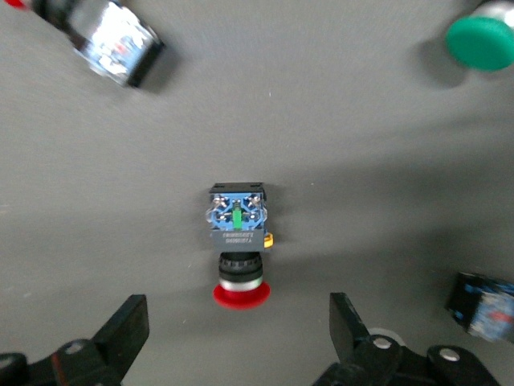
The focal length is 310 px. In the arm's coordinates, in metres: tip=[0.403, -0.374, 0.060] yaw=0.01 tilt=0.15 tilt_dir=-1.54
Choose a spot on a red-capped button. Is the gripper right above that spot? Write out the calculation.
Red-capped button: at (238, 241)
Where the gripper would land: (243, 280)
Error right in the image ~ -0.003 m
Error up in the image ~ 0.025 m
Image right, in the arm's axes = (cos(yaw), sin(yaw)) = (cos(0.01), sin(0.01)) = (1.000, 0.010)
Image up, in the arm's axes = (-sin(yaw), cos(yaw)) = (-0.010, 1.000)
Move = error right * image right + error up * image up = -0.003 * (1.000, 0.010) + 0.025 * (-0.010, 1.000) = (-0.003, 0.025) m
New position = tip + move = (0.403, -0.374) + (-0.003, 0.025) = (0.400, -0.349) m
Length of the move = sqrt((-0.003)**2 + 0.025**2) = 0.025 m
Lined up (within 0.02 m)? 0.025 >= 0.02, so no
